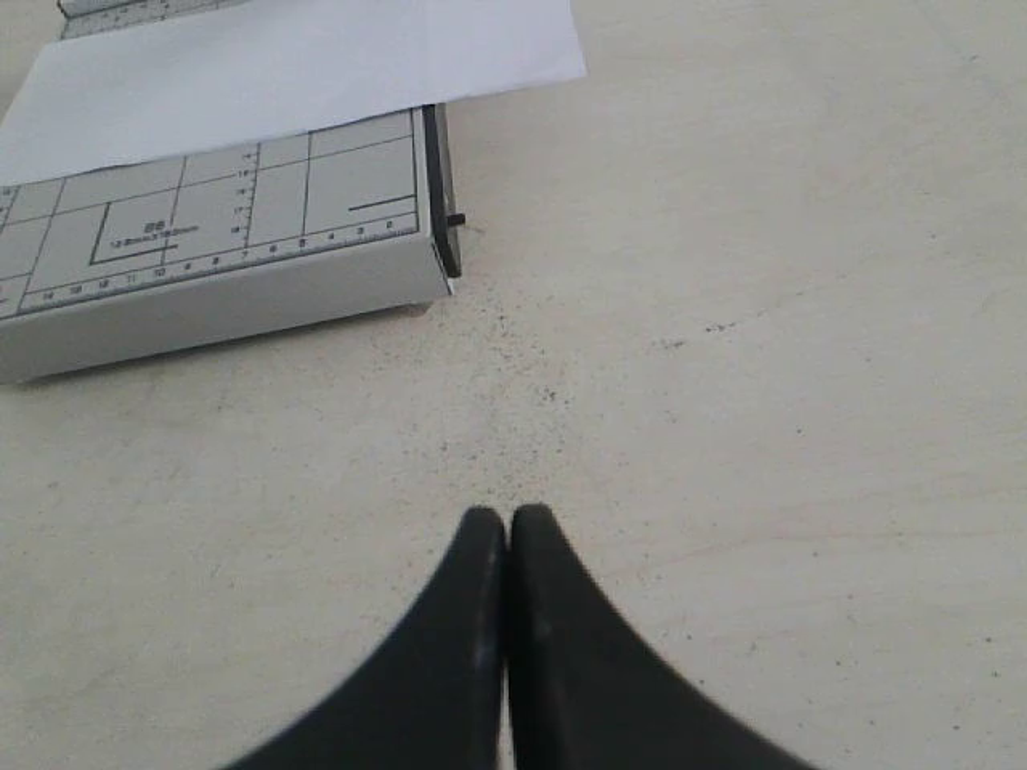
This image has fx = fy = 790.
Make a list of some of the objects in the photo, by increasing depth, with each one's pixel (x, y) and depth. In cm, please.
- gray paper cutter: [108, 265], 27.5 cm
- white paper sheet: [255, 69], 33.1 cm

